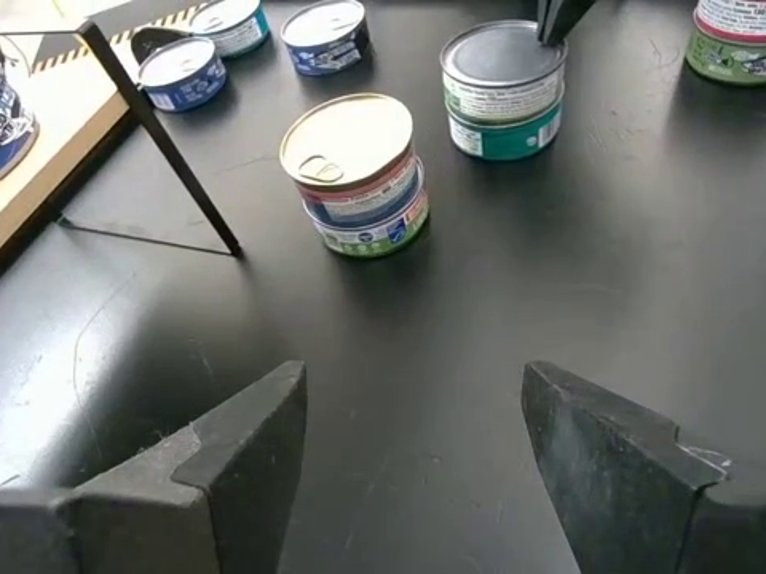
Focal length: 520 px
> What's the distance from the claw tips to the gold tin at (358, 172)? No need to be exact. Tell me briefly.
0.22 metres in a straight line.
